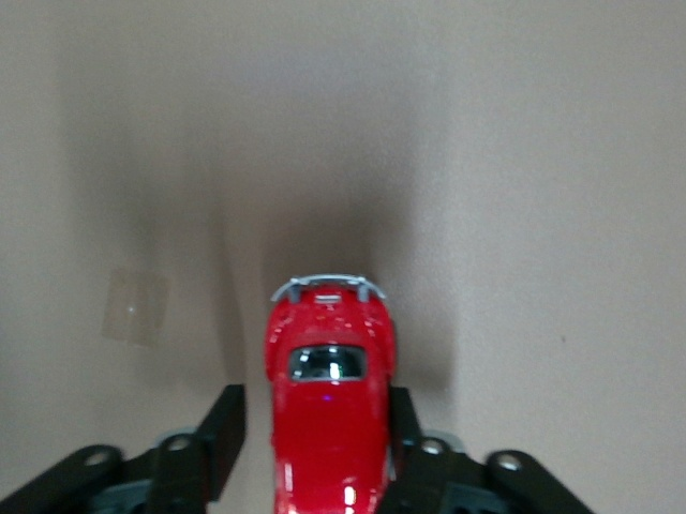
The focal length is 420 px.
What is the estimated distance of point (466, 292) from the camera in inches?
6.16

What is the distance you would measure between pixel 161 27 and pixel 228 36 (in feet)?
0.08

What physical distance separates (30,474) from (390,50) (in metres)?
0.21

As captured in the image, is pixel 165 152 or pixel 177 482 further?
pixel 165 152

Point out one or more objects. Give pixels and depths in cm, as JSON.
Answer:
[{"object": "tabletop", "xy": [557, 214], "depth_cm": 15.3}, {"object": "beetle", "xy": [328, 423], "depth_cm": 12.6}]

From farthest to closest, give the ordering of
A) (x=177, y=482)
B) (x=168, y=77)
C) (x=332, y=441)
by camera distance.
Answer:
1. (x=168, y=77)
2. (x=332, y=441)
3. (x=177, y=482)

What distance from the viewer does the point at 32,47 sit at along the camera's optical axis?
14.5cm

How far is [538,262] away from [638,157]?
0.172 ft

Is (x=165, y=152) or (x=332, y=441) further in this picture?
(x=165, y=152)

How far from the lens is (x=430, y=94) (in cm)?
14.8

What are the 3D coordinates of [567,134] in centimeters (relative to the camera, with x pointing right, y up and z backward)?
(8.1, 4.5, -15.0)

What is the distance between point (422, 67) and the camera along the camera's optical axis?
0.15 meters

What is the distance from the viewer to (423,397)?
0.528 feet

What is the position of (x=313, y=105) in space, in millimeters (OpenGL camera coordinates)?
(-12, 55, -148)

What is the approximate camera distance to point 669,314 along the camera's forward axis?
0.518 ft

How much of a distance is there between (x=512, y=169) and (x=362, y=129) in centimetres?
5.7

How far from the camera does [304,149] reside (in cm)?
15.0

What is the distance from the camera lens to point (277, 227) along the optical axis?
153 mm
